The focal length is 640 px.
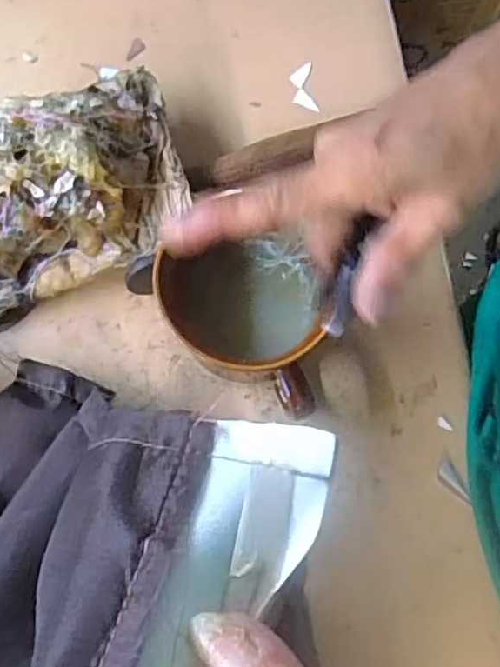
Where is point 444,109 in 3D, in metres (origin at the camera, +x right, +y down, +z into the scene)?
(0.069, -0.080, 0.221)

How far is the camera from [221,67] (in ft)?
1.33

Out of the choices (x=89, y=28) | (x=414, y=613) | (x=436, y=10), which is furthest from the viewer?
(x=436, y=10)

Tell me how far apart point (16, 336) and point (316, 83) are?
238 mm

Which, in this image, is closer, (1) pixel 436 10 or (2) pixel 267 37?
(2) pixel 267 37

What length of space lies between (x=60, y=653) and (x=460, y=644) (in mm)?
223

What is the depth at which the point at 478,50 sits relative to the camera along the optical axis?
23.6cm

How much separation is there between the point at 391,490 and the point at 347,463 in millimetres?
25

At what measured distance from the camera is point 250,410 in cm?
34.1

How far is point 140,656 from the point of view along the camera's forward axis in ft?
0.51

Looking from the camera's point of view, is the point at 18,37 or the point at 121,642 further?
the point at 18,37

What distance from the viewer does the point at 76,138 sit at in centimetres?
30.1

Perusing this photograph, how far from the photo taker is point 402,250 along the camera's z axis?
0.24 m

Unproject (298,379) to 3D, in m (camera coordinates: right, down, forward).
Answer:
(0.023, 0.020, 0.307)

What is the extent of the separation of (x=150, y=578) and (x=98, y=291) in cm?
22.0

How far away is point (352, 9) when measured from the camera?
0.41 meters

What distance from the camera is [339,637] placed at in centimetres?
31.8

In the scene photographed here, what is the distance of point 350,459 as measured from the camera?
0.34m

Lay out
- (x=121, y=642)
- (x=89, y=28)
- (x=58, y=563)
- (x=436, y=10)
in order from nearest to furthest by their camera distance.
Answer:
(x=121, y=642)
(x=58, y=563)
(x=89, y=28)
(x=436, y=10)

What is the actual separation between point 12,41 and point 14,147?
16.0 centimetres

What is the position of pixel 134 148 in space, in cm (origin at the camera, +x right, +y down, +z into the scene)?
(-6.1, -9.8, 32.6)

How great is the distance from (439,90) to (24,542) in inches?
9.13
